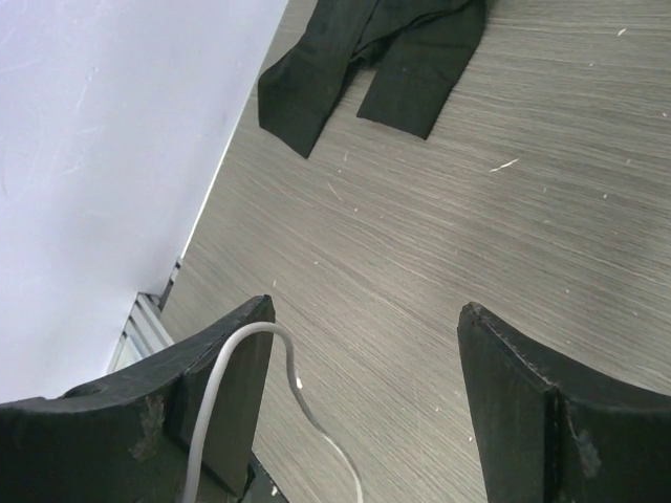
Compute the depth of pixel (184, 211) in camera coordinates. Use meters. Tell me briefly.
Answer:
From the viewpoint of this photo, pixel (184, 211) is 0.771 m away.
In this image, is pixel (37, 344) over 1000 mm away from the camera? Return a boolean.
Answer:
false
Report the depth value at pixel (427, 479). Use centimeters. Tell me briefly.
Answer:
From where the picture was taken, pixel (427, 479) is about 35.0 cm away.
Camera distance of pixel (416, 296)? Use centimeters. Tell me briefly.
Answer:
Pixel (416, 296) appears at a camera distance of 39.4 cm.
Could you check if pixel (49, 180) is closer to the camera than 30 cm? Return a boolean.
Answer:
false
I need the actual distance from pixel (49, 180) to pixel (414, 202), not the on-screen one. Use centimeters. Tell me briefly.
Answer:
The 3D distance between pixel (49, 180) and pixel (414, 202) comes to 51.4 cm.
